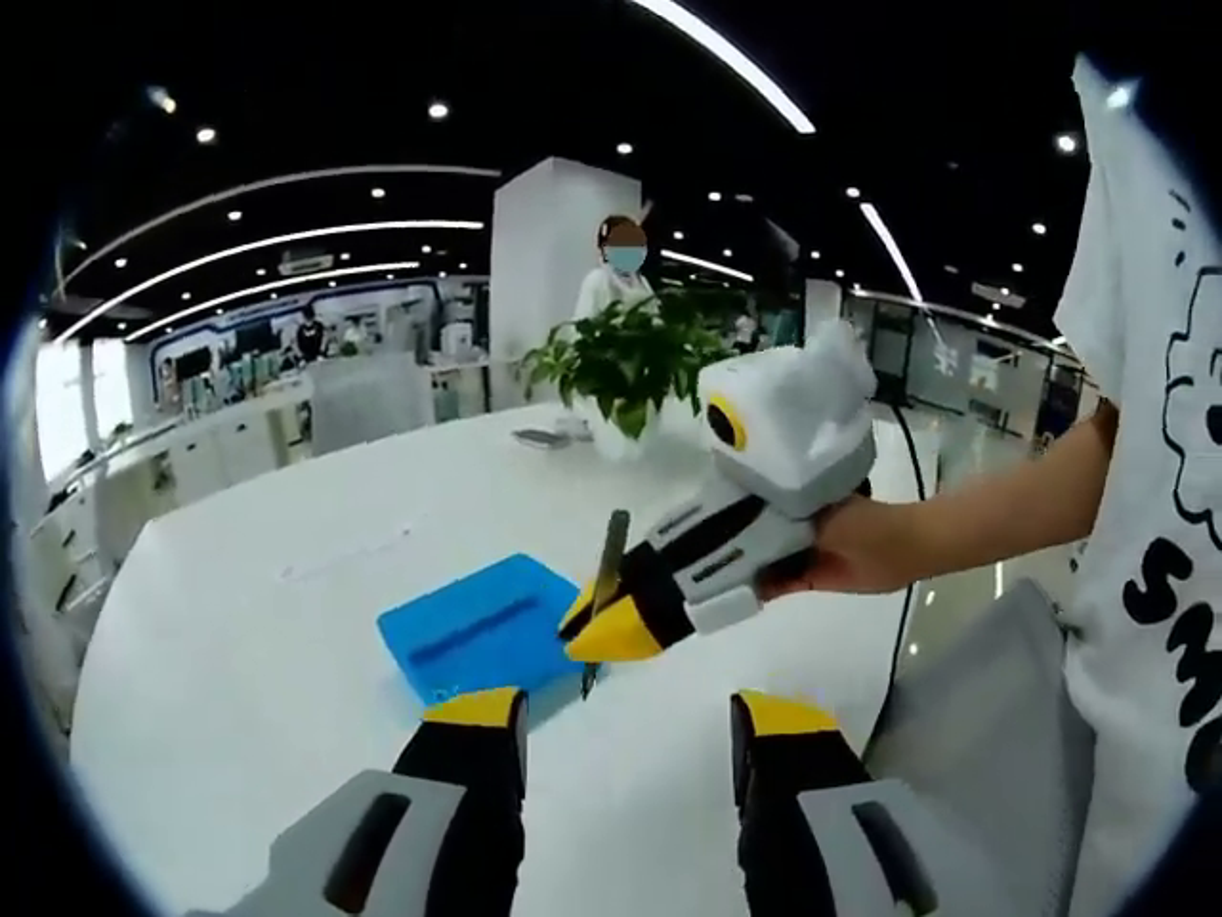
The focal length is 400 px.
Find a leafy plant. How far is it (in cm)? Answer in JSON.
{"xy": [638, 354], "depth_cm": 64.9}
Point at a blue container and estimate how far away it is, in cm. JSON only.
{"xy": [478, 635], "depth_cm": 35.1}
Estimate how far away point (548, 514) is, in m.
0.590
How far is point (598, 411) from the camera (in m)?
0.814
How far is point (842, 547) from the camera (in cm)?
17.9
